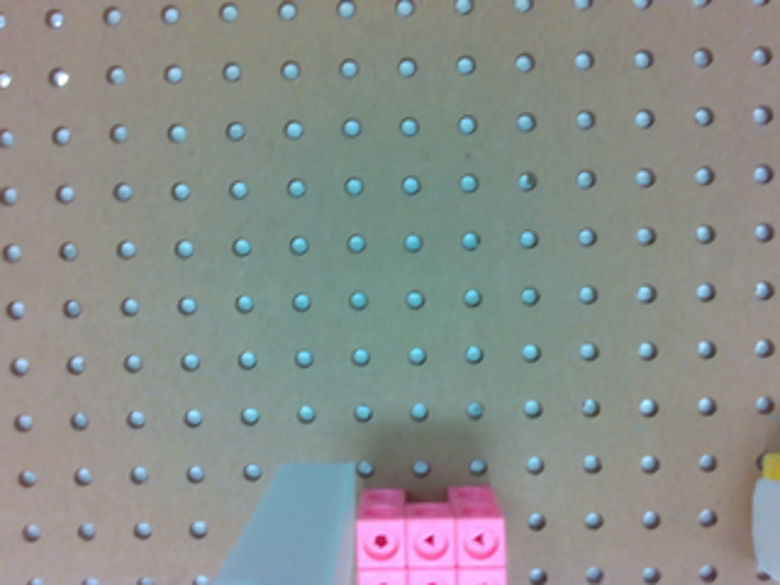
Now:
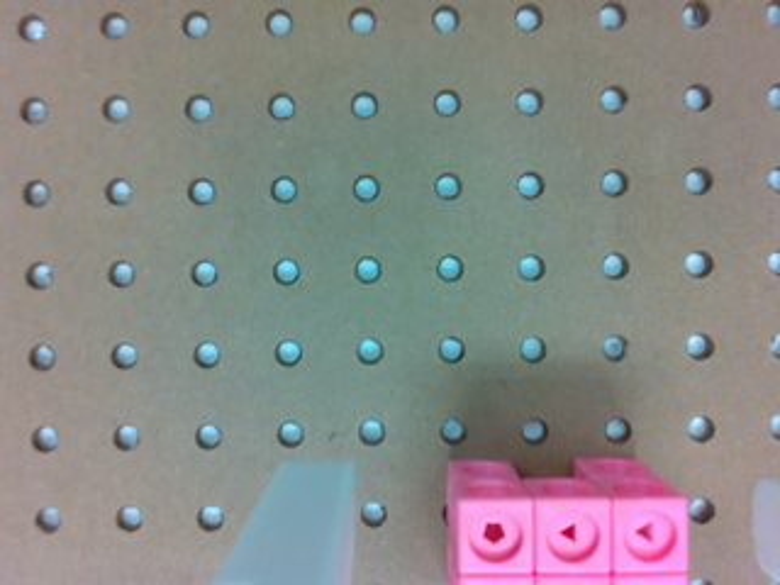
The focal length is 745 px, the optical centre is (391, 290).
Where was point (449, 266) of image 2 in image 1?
[362, 356]
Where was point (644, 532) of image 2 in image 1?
[479, 539]
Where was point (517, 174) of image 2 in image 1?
[407, 292]
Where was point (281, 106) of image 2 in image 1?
[244, 246]
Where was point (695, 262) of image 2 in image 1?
[530, 350]
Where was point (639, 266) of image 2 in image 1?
[491, 355]
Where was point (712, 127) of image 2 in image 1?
[539, 260]
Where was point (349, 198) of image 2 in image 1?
[291, 309]
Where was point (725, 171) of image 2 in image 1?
[548, 290]
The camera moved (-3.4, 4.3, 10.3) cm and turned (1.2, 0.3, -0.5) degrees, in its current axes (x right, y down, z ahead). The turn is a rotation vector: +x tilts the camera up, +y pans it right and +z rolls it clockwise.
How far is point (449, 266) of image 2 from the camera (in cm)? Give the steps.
In image 1: (362, 356)
Lens distortion: small
Without the rotation = (362, 356) rotated by (-1.2, -0.3, 0.5) degrees = (357, 371)
Shift in y = 371 - 266 = 105 px
Pixels from centre = 371 - 290 = 81 px
Depth = (focal length * move down - pixels from centre * move ahead) / shift = (745 * 4.3 - 81 * 10.3) / 105 = (3203.5 - 834.3) / 105 = 2369.2 / 105 = 22.6 cm
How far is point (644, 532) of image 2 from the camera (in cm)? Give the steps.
In image 1: (479, 539)
Lens distortion: small
Without the rotation = (479, 539) rotated by (-1.2, -0.3, 0.5) degrees = (473, 557)
Shift in x = 473 - 644 = -171 px
Pixels from centre = 473 - 391 = 82 px
Depth = (focal length * move right - pixels from centre * move ahead) / shift = (745 * (-3.4) - 82 * 10.3) / (-171) = (-2533 - 844.6) / (-171) = -3377.6 / (-171) = 19.8 cm
